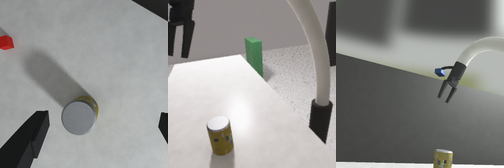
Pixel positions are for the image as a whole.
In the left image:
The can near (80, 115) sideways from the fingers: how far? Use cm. That's 3cm left.
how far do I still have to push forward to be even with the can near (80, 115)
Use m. About 0.19m.
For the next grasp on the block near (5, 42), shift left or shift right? Left, as far as I can tell.
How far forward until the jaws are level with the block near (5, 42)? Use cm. 34cm or so.
